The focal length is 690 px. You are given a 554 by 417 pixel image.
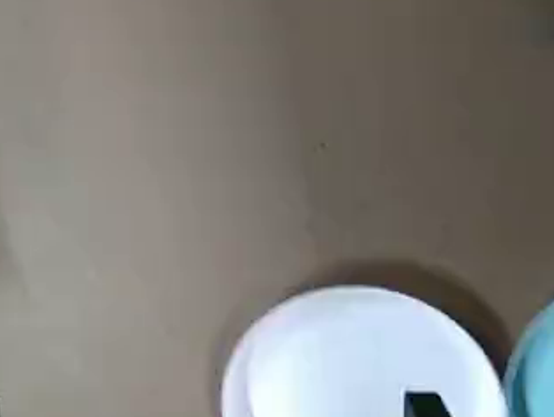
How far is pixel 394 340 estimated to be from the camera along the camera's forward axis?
1.512ft

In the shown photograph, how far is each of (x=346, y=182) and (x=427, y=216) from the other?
55mm

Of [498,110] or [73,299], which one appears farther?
[73,299]

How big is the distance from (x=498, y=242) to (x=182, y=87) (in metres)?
0.23

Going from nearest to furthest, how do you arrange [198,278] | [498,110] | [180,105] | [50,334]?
[498,110], [180,105], [198,278], [50,334]

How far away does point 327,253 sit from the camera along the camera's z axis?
45.8cm

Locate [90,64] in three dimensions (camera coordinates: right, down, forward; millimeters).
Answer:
(-125, -97, 447)

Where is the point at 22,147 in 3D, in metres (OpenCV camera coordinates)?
(-0.180, -0.043, 0.472)

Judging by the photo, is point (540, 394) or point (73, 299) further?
point (73, 299)

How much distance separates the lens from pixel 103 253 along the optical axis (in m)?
0.48

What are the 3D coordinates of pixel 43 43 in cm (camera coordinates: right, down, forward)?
(-15.8, -11.2, 44.8)

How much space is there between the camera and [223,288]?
477mm

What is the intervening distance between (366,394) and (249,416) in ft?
0.28

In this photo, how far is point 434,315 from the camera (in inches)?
17.51

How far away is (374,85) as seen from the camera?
1.388 feet

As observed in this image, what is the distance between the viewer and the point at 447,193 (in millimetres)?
435

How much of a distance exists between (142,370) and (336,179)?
0.667ft

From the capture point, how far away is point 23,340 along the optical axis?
515mm

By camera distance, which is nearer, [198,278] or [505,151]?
[505,151]

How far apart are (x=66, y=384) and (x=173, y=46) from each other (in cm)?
26.9

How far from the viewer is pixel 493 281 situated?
446mm

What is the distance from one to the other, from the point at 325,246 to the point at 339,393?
0.342 feet

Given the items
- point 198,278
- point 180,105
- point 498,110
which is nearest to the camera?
point 498,110
